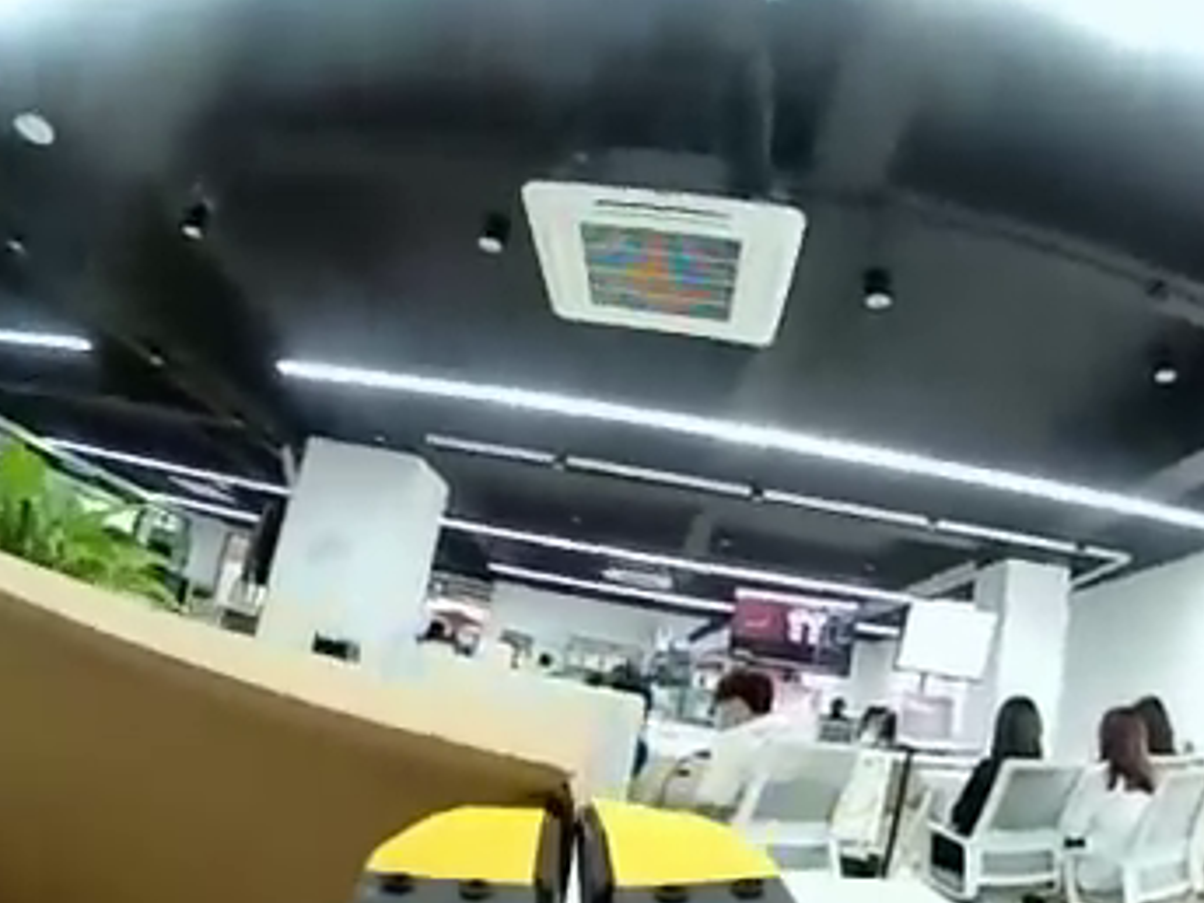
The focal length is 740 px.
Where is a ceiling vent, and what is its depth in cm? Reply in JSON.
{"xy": [684, 264], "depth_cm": 258.8}
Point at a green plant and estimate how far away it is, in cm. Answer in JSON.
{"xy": [8, 502], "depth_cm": 59.9}
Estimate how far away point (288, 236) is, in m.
3.11
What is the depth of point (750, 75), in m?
1.97
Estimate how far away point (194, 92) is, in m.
2.29
